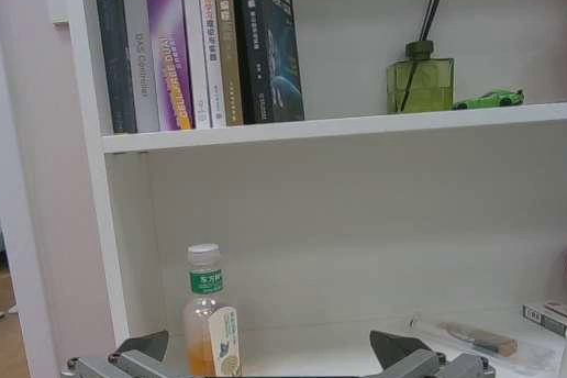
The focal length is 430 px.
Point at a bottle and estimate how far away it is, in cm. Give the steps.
Position in the image: (420, 80)
Edges: (388, 76), (453, 76)
Size in pixels = 453 - 388 = 65 px
Physical size ≈ 9.7 cm
Depth = focal length × physical size / size in pixels = 430 × 9.7 / 65 = 64.2 cm
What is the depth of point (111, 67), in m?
0.51
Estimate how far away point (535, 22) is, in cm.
68.3
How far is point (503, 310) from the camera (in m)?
0.77
